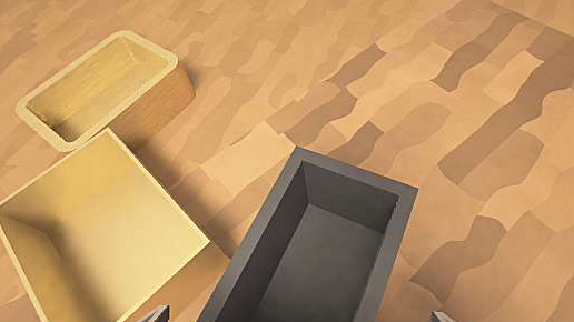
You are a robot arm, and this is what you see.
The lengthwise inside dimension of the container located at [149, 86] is 10.2 centimeters.
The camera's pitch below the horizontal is 58°.
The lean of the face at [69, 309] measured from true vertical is 0°.
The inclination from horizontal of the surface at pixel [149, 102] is 90°.
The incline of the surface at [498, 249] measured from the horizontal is 0°.
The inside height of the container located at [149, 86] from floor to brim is 3.3 centimeters.
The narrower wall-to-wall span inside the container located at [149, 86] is 7.3 centimeters.
